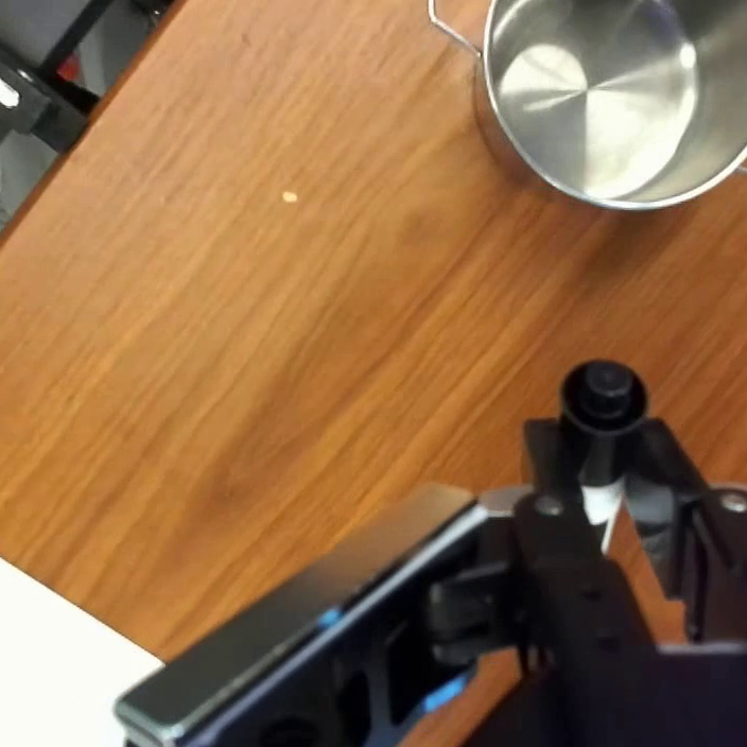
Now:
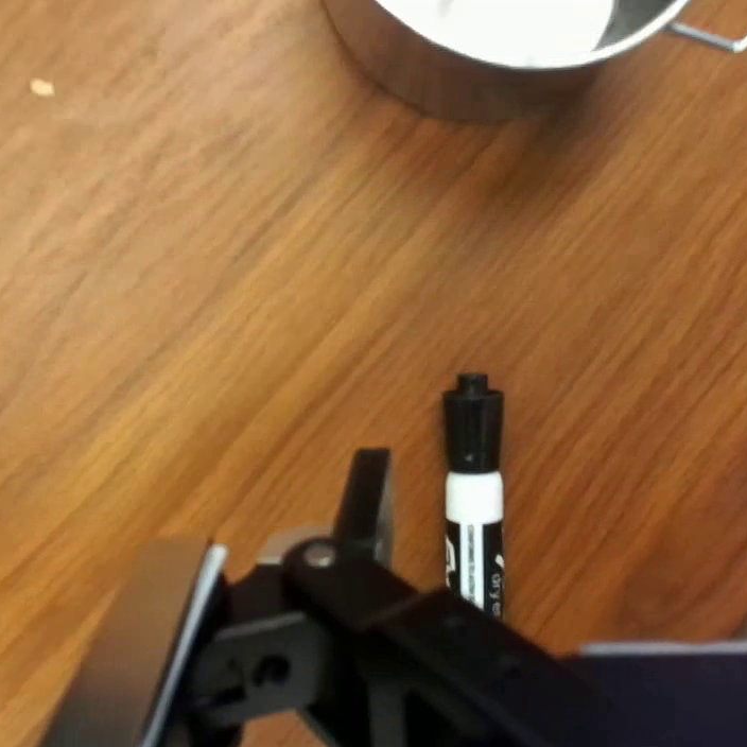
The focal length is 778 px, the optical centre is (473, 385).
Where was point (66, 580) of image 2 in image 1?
[309, 526]
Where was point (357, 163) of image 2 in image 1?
[502, 238]
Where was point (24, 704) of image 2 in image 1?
hidden
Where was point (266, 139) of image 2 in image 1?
[439, 223]
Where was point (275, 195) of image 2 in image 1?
[445, 262]
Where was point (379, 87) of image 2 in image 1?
[518, 182]
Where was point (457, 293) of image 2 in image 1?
[573, 325]
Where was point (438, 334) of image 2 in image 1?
[559, 355]
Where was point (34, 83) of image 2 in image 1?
[284, 194]
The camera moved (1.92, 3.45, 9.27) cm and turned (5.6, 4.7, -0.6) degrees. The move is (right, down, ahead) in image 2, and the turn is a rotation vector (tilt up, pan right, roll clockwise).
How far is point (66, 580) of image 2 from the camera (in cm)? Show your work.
Same point in image 1: (309, 526)
Lens distortion: small
Corrected for the turn = (309, 526) rotated by (-5.6, -4.7, 0.6) degrees = (234, 608)
Disparity in x = 234 − 66 = 168 px
Pixels from centre = 234 − 473 = -239 px
Depth = (focal length × move right − pixels from centre × move ahead) / disparity = (778 × 1.92 − (-239) × 9.27) / 168 = (1493.76 − (-2215.53)) / 168 = 3709.29 / 168 = 22.1 cm
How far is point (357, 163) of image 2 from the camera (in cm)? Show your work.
Same point in image 1: (502, 238)
Lens distortion: small
Corrected for the turn = (502, 238) rotated by (-5.6, -4.7, 0.6) degrees = (439, 316)
Disparity in y = 316 − 163 = 153 px
Pixels from centre = 316 − 385 = -69 px
Depth = (focal length × move down − pixels from centre × move ahead) / disparity = (778 × 3.45 − (-69) × 9.27) / 153 = (2684.1 − (-639.63)) / 153 = 3323.73 / 153 = 21.7 cm
